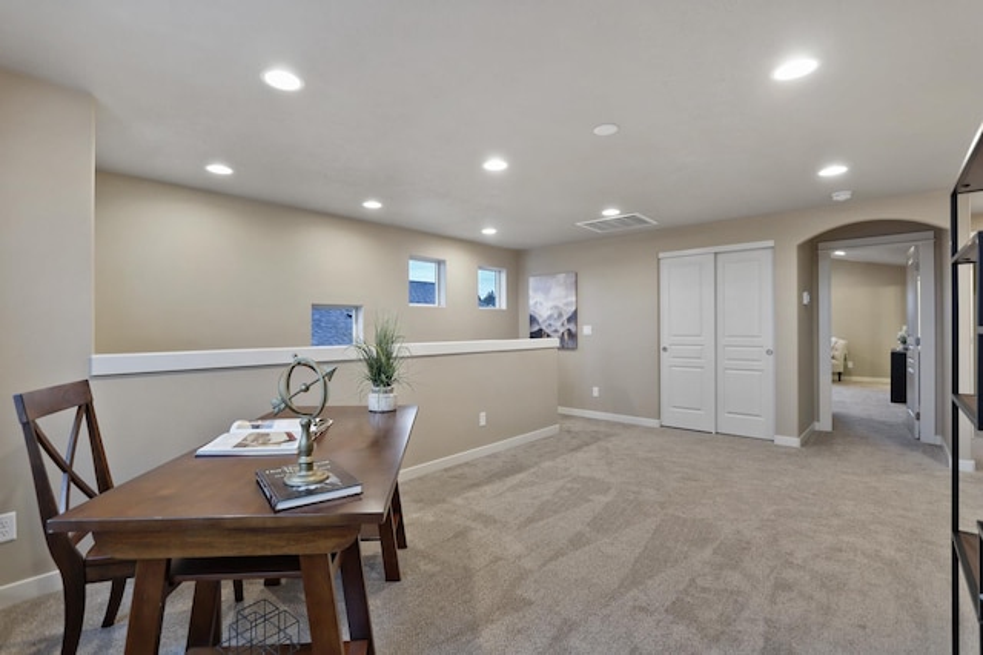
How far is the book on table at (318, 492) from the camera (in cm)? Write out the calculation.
Edges: (262, 493), (354, 476)
Real size ≈ 22.3 cm
Size in the image = √((354 - 262)² + (493 - 476)²) = 94 px
Focal length ≈ 480 px
Distance = focal length · real size / size in the image = 480 · 22.3 / 94 = 113.9 cm
